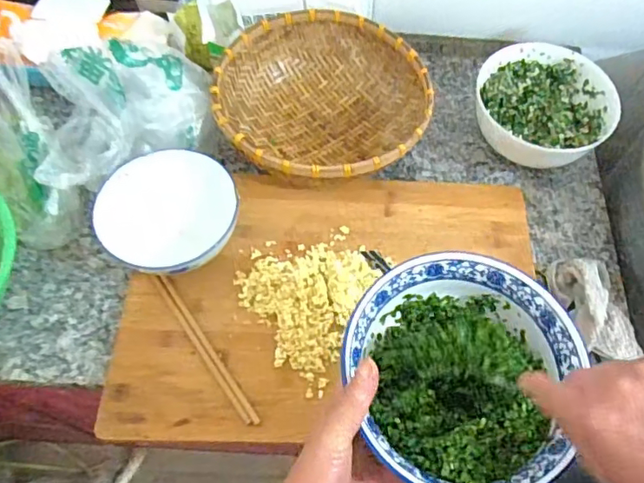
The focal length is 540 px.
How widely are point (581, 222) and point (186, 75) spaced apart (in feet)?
1.71

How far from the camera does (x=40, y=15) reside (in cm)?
77.6

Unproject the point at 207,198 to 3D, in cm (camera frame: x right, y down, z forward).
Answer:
(-13.3, -5.1, 64.5)

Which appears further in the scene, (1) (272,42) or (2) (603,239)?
(1) (272,42)

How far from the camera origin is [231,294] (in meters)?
0.62

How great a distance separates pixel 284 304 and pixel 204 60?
0.38 meters

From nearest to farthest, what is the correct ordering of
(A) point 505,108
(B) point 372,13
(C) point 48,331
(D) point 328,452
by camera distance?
1. (D) point 328,452
2. (C) point 48,331
3. (A) point 505,108
4. (B) point 372,13

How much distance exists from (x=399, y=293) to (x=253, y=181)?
32.3 cm

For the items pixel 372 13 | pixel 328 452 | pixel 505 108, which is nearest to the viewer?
pixel 328 452

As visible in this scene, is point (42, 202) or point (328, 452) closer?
point (328, 452)

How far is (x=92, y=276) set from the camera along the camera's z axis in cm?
64.9

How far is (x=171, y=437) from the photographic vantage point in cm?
55.0

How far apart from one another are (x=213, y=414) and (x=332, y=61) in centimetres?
49.8

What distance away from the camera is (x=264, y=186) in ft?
2.26

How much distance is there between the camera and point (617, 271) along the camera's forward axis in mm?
639

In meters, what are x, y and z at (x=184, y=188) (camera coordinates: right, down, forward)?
(-0.157, -0.061, 0.637)

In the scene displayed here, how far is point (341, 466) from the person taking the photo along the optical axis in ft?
1.16

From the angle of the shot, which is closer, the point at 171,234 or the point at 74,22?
the point at 171,234

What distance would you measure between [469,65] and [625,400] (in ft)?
2.06

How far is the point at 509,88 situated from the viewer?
687 millimetres

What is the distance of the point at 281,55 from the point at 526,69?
33.6cm

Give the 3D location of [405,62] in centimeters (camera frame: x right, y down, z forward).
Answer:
(11.5, -24.5, 72.6)

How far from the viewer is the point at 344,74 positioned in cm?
77.2
